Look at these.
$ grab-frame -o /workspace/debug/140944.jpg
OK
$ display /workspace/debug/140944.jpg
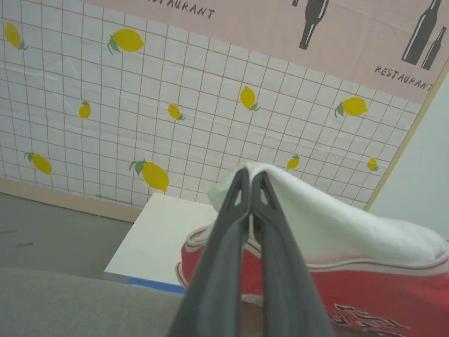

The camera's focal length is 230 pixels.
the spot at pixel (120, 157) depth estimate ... 696 mm
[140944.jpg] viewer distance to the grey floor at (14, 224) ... 708 mm
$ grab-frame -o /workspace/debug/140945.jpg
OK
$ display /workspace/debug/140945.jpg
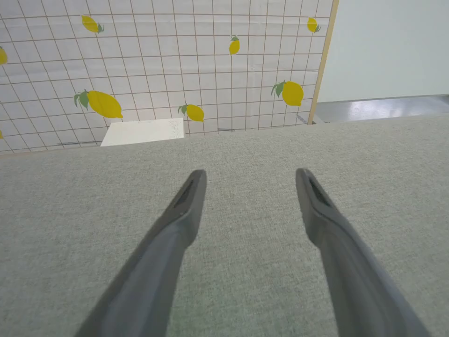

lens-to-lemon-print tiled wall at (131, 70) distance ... 646 mm
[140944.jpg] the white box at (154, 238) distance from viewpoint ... 592 mm
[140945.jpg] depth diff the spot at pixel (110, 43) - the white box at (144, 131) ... -105 mm
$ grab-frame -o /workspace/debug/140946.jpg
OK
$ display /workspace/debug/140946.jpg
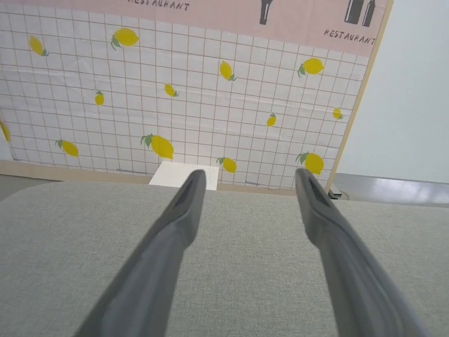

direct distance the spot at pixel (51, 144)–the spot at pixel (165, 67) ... 536 mm
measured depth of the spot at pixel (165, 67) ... 741 mm
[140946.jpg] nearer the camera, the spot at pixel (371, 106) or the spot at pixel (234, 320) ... the spot at pixel (234, 320)
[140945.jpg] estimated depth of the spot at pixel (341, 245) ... 76 mm
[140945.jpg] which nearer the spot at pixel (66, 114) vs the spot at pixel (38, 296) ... the spot at pixel (38, 296)
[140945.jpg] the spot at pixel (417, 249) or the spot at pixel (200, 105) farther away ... the spot at pixel (200, 105)
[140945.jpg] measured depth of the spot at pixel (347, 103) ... 1050 mm
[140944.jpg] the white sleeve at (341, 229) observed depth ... 133 mm
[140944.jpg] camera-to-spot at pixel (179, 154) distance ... 678 mm
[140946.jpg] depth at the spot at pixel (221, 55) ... 721 mm
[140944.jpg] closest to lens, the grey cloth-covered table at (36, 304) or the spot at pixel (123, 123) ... the grey cloth-covered table at (36, 304)
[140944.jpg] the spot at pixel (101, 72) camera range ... 584 mm
